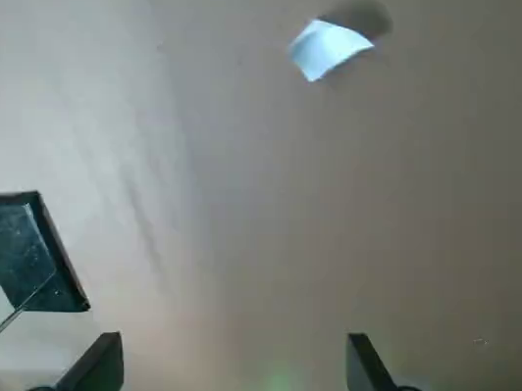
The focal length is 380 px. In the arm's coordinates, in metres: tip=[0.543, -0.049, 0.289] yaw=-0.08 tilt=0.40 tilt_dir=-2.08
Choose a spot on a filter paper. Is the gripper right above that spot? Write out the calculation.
Filter paper: pixel (328, 48)
Spot straight below the gripper: (297, 132)
Offset right in the picture ≈ 0.026 m
Offset up in the picture ≈ 0.085 m
Picture right, in the arm's axes = (cos(yaw), sin(yaw)) = (cos(-0.08), sin(-0.08)) = (0.997, -0.080)
Picture up, in the arm's axes = (-sin(yaw), cos(yaw)) = (0.080, 0.997)
Move = offset right × picture right + offset up × picture up = 0.026 × (0.997, -0.080) + 0.085 × (0.080, 0.997) = (0.033, 0.083) m
New position = tip + move = (0.543, -0.049) + (0.033, 0.083) = (0.576, 0.034) m
Length of the move = √(0.033² + 0.083²) = 0.089 m
Lined up (within 0.02 m)? 0.089 ≥ 0.02, so no
